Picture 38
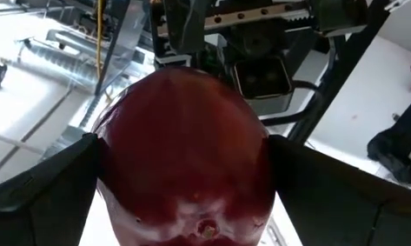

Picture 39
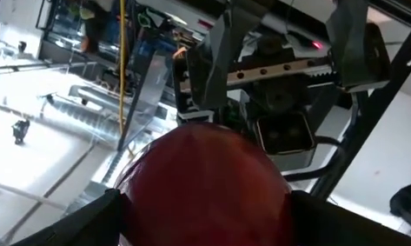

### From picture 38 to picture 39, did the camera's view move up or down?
up

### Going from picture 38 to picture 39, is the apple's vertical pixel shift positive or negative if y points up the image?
negative

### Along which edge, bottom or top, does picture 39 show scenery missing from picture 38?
top

